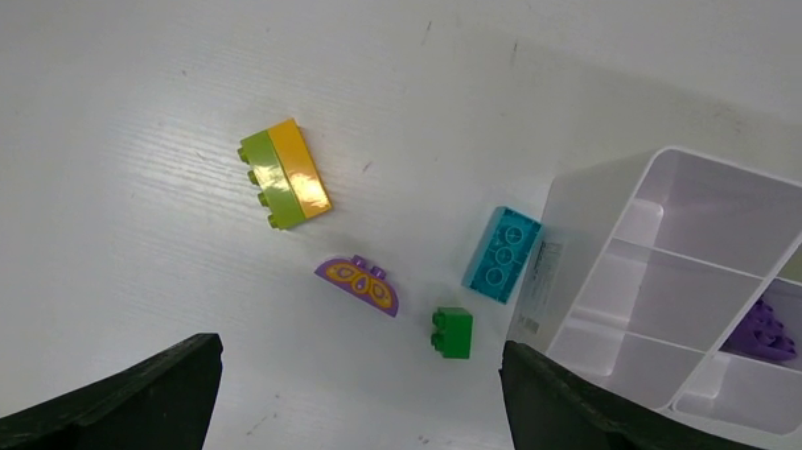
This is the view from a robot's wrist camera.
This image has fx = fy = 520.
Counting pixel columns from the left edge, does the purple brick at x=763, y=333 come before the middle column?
no

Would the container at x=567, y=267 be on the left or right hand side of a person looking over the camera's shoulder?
right

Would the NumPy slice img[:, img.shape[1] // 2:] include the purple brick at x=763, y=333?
yes

